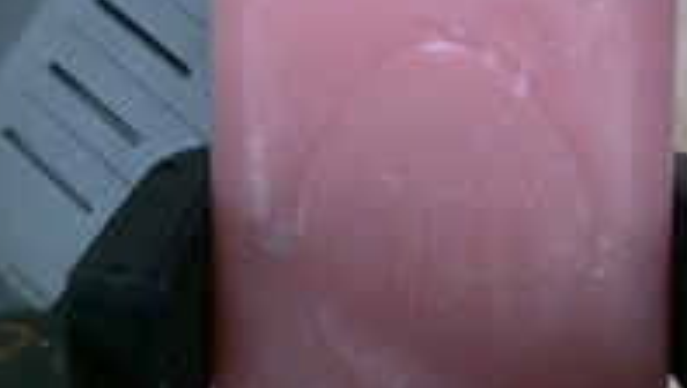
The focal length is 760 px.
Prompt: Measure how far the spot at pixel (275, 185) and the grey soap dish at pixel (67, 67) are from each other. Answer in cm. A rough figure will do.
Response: Best guess: 9 cm.

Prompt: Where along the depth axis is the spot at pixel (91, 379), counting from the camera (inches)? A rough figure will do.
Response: Roughly 3 in from the viewpoint.

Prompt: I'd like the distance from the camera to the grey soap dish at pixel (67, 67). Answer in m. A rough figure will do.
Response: I'd say 0.15 m.

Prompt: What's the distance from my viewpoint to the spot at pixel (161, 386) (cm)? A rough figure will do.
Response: I'd say 7 cm.

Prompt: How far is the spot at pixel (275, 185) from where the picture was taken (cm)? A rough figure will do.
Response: 8 cm, roughly.

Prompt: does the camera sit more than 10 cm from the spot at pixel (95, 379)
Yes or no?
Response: no

